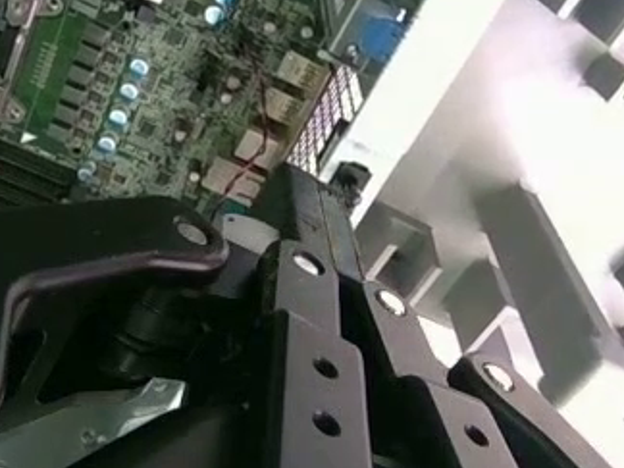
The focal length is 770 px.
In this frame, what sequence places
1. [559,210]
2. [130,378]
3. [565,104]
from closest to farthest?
[130,378]
[565,104]
[559,210]

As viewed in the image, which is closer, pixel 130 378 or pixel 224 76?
pixel 130 378

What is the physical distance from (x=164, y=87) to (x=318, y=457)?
289mm

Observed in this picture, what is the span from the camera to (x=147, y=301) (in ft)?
0.35

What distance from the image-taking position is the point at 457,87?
1.205ft

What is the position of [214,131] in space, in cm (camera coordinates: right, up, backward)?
(-4.6, 4.8, -35.7)

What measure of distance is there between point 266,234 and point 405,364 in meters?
0.04

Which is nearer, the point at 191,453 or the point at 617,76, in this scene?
the point at 191,453

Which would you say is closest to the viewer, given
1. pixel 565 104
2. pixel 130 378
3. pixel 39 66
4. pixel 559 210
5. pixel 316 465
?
pixel 316 465

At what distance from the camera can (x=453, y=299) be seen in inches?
16.62

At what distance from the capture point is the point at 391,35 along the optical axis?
20.3 cm

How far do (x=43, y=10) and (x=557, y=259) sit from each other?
0.25m

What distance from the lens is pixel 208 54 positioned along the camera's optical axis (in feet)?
1.10

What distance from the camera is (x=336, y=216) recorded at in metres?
0.15

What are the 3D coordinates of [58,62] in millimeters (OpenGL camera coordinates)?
(-114, 77, -336)

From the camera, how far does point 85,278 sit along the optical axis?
93 mm

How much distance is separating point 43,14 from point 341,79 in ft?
0.45

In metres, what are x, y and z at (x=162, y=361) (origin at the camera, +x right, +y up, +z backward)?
(-0.022, -0.019, -0.111)

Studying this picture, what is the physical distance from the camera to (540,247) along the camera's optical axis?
352 mm

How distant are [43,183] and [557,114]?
250mm

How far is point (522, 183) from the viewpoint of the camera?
393mm

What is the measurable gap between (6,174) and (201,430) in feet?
1.03

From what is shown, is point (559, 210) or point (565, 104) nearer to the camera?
point (565, 104)
